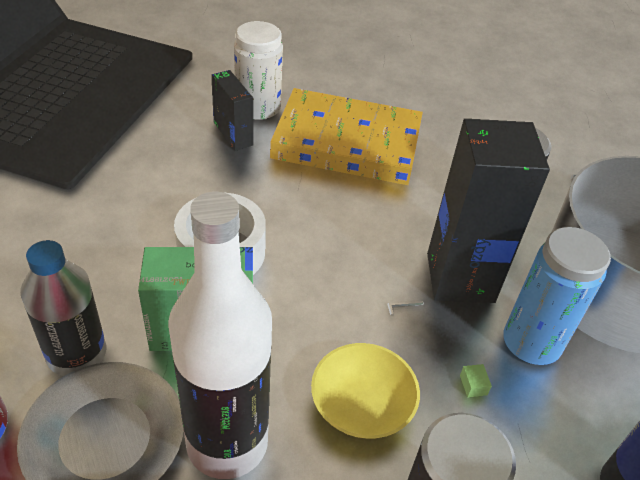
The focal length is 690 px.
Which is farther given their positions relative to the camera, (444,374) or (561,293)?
(444,374)

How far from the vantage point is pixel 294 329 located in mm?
741

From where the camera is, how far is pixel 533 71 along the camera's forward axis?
113.1 centimetres

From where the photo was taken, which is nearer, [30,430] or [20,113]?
[30,430]

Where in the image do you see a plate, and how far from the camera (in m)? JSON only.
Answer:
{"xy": [102, 426], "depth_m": 0.644}

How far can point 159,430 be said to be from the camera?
2.100ft

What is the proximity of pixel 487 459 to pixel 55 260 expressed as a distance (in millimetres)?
390

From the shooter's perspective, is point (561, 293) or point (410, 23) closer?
point (561, 293)

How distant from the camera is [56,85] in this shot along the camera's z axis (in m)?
0.990

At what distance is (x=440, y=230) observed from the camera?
766 millimetres

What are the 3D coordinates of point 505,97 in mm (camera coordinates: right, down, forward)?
(287, -221, 1073)

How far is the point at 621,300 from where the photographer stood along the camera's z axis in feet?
2.321

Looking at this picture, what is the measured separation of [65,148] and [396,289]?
46.6cm

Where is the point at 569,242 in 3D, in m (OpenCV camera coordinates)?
(0.233, 0.002, 0.647)

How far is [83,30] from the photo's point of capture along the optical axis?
1.097m

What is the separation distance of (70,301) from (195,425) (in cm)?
16.1

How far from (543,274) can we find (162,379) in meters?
0.376

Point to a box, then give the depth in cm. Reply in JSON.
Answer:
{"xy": [232, 109], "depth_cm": 89.3}

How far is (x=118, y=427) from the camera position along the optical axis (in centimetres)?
64.4
